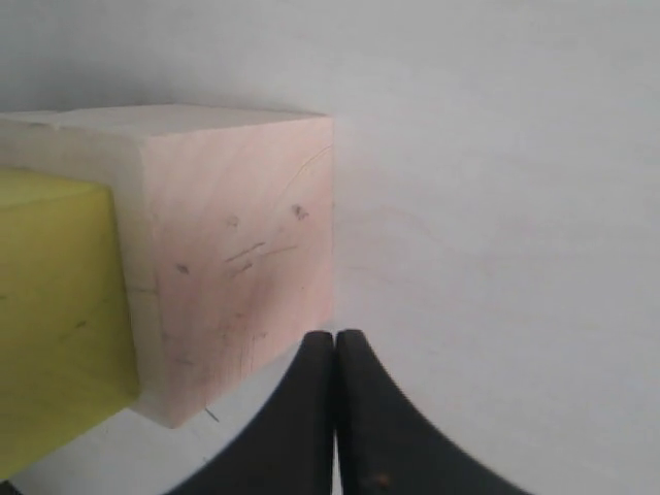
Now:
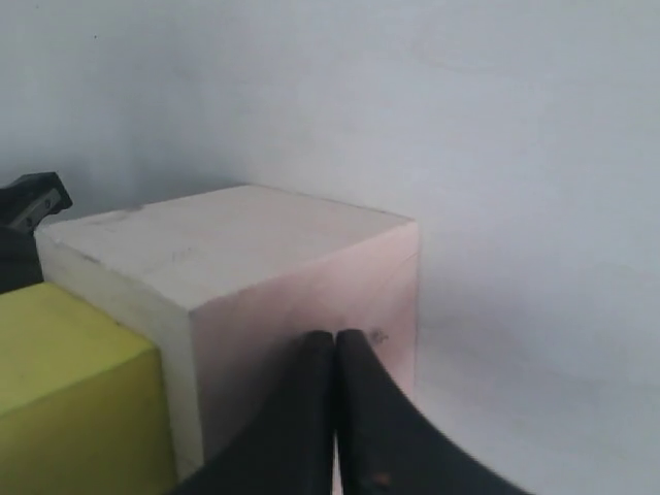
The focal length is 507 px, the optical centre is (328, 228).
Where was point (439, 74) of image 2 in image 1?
out of view
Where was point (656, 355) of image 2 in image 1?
[535, 225]
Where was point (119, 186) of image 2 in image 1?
[39, 91]
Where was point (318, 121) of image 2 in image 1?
[266, 25]
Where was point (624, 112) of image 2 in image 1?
[529, 25]
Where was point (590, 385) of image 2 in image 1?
[483, 254]
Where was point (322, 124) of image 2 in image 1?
[270, 28]
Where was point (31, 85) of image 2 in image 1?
out of view
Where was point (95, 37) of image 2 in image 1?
out of view
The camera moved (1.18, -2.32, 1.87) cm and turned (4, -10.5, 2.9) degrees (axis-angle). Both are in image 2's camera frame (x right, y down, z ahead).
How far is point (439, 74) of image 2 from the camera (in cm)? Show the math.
In image 1: out of view, so can't triangulate
Depth: about 13.6 cm
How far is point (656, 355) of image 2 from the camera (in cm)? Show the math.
In image 1: (535, 225)
Lens distortion: small
With the camera's turn undone = (535, 225) rotated by (-4, 10.5, -2.9) degrees = (654, 248)
Shift in y = 248 - 355 = -107 px
Pixels from centre = 248 - 228 = 20 px
Depth = (focal length * move down - pixels from centre * move ahead) / shift = (507 * (-2.32) - 20 * 1.87) / (-107) = (-1176.24 - 37.4) / (-107) = -1213.64 / (-107) = 11.3 cm
